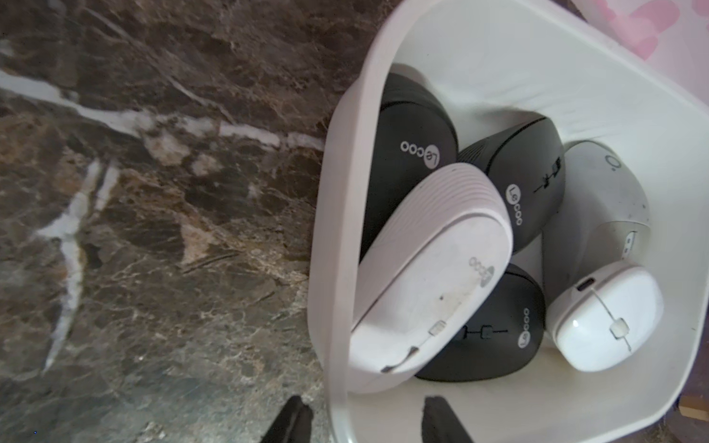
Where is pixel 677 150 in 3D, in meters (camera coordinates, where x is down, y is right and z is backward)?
(-0.038, 0.183, -0.174)

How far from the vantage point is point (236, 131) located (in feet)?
0.434

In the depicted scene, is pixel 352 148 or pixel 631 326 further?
pixel 631 326

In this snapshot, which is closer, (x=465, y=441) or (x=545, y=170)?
(x=465, y=441)

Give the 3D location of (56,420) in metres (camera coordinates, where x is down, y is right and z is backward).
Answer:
(0.067, -0.106, -0.117)

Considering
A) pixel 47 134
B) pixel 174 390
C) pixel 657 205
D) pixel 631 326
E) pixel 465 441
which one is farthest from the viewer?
pixel 657 205

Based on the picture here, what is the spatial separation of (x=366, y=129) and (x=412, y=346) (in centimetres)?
7.7

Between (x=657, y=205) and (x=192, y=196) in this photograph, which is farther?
(x=657, y=205)

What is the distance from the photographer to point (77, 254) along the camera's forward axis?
115 mm

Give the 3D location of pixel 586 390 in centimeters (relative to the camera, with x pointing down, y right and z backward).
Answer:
(9.2, 13.5, -17.7)

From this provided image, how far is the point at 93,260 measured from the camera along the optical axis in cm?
11.7

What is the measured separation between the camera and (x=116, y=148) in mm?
117

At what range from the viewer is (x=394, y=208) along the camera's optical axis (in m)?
0.125

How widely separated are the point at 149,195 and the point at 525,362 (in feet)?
0.651

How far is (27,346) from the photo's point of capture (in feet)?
0.368

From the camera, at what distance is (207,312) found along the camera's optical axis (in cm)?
13.3

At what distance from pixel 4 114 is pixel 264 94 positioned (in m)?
0.080

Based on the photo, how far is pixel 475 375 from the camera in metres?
0.165

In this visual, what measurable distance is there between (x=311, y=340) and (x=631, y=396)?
18.8cm

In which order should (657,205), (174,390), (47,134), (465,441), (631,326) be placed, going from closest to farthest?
(465,441)
(47,134)
(174,390)
(631,326)
(657,205)

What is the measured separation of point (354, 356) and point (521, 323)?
0.336ft

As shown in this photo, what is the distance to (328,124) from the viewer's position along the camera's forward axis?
146 mm

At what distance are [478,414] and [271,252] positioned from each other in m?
0.121
